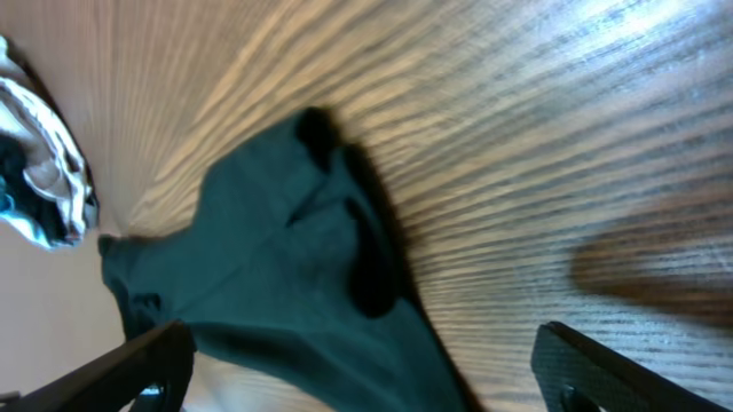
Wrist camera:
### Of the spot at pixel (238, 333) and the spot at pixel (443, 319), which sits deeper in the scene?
The spot at pixel (238, 333)

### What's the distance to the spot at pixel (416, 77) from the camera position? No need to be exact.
Approximately 110 millimeters

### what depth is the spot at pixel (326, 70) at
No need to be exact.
Approximately 135 millimeters

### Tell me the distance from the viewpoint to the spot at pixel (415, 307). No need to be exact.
Approximately 150 millimeters

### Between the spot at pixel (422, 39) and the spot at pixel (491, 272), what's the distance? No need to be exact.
Approximately 74 millimeters

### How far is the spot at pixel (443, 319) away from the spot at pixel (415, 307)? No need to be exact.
Approximately 13 millimeters

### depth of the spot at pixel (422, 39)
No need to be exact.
Approximately 104 millimeters

